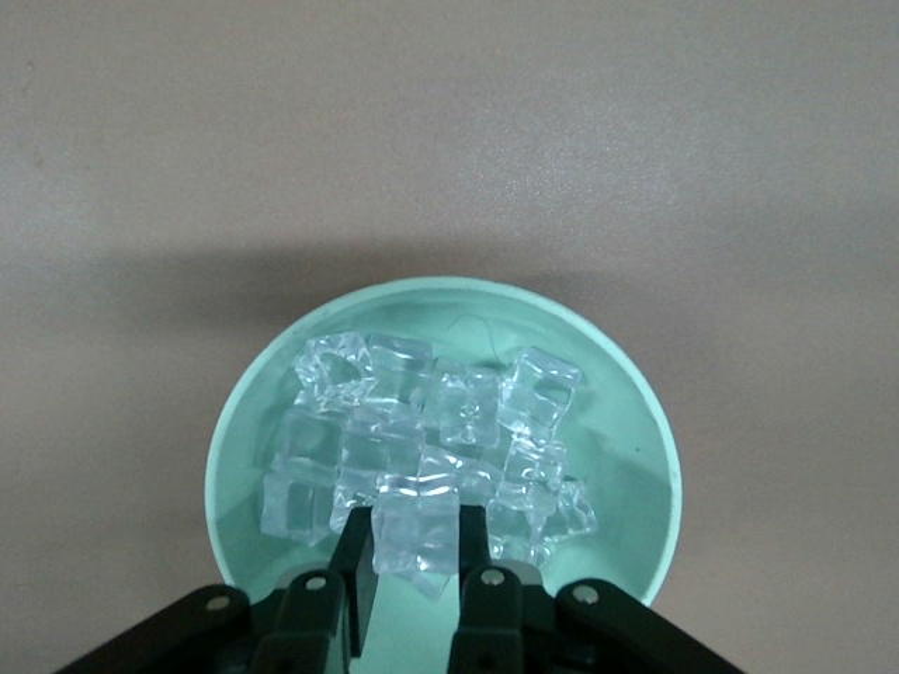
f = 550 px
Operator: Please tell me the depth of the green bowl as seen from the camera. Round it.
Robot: Roughly 7 in
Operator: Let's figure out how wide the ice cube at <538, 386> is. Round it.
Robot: Roughly 1 in
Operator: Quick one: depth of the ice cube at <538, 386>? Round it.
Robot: Roughly 7 in
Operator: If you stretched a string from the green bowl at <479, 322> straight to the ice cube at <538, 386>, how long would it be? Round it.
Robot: Roughly 1 in
